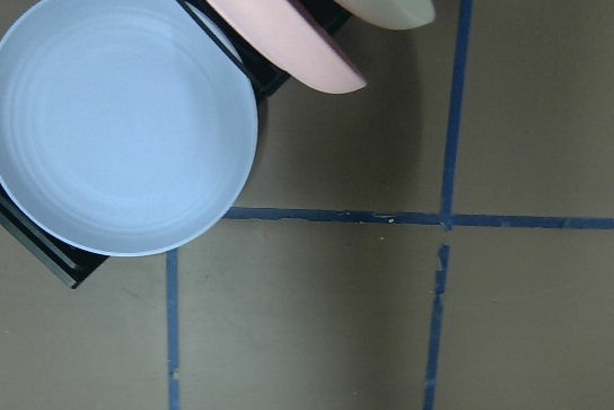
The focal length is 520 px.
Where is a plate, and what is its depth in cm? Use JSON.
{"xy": [121, 118], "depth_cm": 42.5}
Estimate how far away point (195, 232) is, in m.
0.406
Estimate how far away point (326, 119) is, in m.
0.438
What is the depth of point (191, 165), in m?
0.427
